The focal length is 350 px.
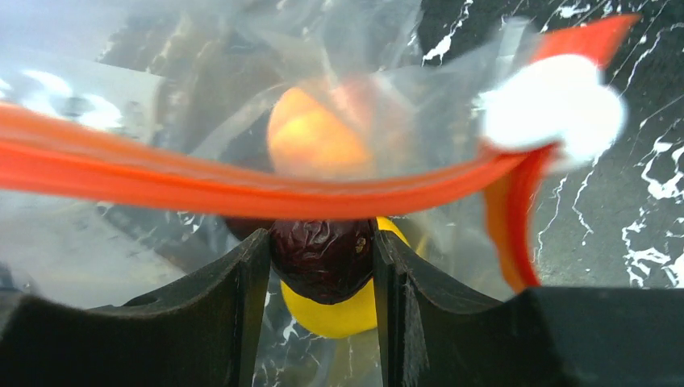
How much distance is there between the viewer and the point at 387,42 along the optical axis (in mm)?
316

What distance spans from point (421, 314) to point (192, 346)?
0.04 metres

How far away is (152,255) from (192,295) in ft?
1.01

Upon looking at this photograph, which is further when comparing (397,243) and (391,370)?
(397,243)

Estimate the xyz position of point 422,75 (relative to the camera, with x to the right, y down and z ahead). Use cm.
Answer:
(6.8, -10.4, 29.9)

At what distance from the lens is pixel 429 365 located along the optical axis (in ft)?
0.21

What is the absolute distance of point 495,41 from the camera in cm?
28.4

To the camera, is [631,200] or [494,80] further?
[494,80]

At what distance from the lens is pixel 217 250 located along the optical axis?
1.049 ft

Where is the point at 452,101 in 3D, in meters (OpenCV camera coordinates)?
(0.090, -0.079, 0.287)

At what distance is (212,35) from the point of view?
0.38 m

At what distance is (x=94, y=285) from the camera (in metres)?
0.35

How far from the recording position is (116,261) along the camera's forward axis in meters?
0.35

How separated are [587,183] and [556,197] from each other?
0.88 inches

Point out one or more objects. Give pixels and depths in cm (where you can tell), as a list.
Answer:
- zipper [242,185]
- white slider [552,113]
- orange fruit [314,137]
- yellow lemon [335,314]: 19.4 cm

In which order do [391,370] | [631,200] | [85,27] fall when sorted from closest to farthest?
[391,370], [631,200], [85,27]

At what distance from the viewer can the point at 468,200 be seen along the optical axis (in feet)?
0.86

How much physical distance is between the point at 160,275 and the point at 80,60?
1.035 ft
